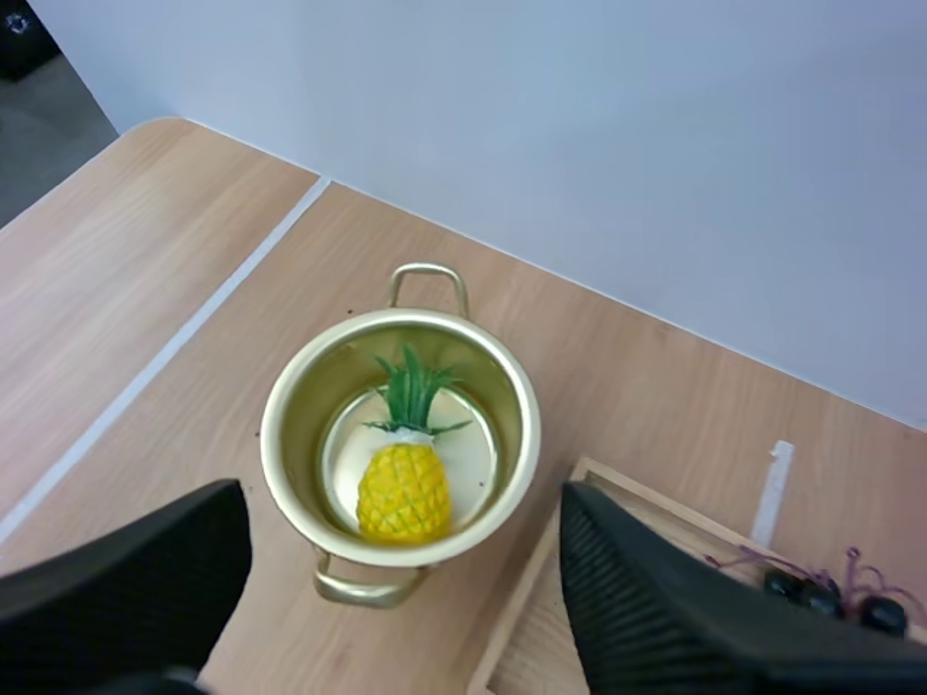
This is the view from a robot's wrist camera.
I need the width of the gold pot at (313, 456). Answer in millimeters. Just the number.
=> 162
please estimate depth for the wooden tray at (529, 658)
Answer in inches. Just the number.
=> 13.0
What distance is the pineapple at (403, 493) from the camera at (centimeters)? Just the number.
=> 32.6
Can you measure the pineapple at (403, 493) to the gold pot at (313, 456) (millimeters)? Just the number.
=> 89
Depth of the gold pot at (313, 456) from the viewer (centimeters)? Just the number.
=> 38.2
